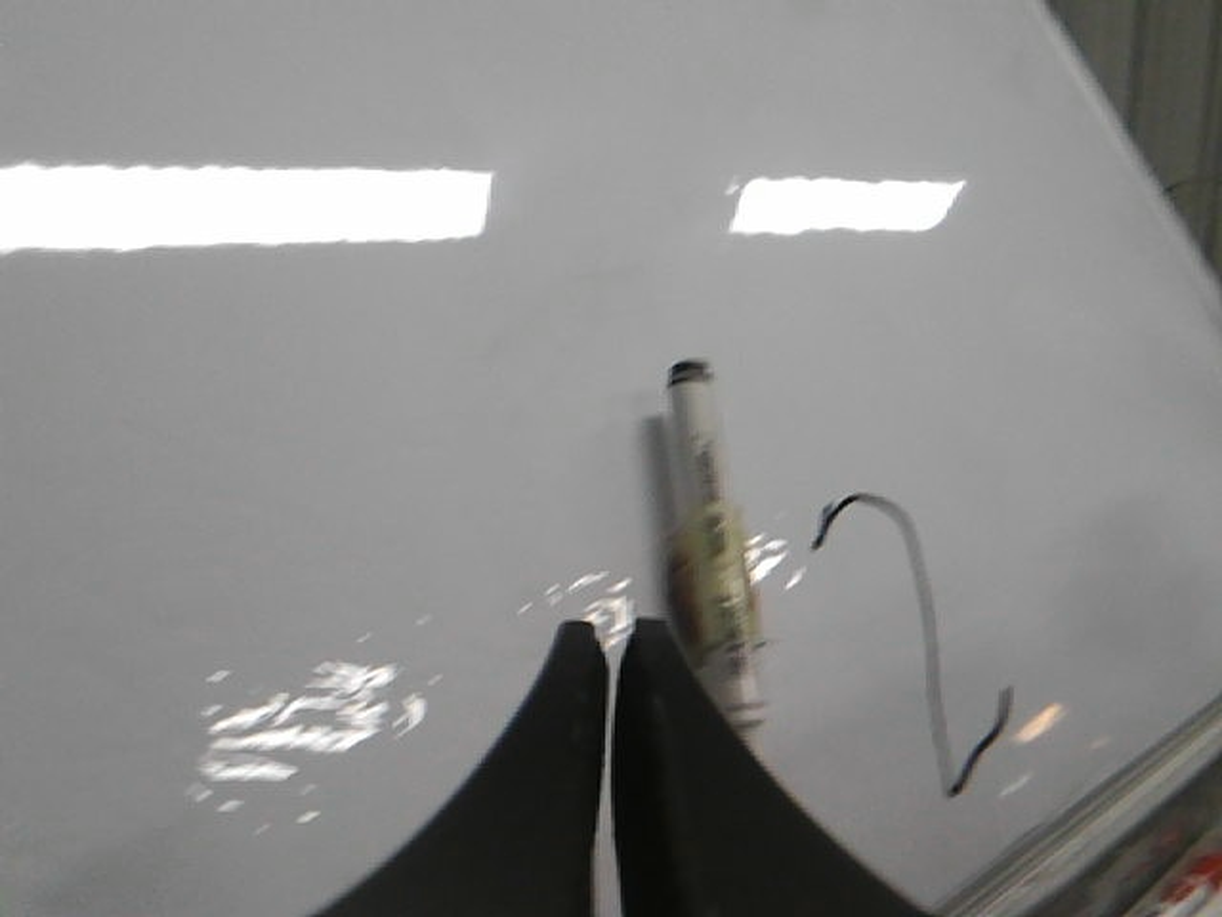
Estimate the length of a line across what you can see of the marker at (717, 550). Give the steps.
Real size ≈ 2.3 cm
Edges: (671, 558), (744, 546)
Size in pixels = √((744 − 671)² + (558 − 546)²) = 74 px
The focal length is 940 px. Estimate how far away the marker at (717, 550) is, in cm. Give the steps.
Depth = focal length × real size / size in pixels = 940 × 2.3 / 74 = 29.2 cm
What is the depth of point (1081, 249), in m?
0.523
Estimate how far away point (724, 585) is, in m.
0.272
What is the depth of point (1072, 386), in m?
0.466
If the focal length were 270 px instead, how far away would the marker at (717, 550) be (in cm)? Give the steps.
Depth = focal length × real size / size in pixels = 270 × 2.3 / 74 = 8.4 cm
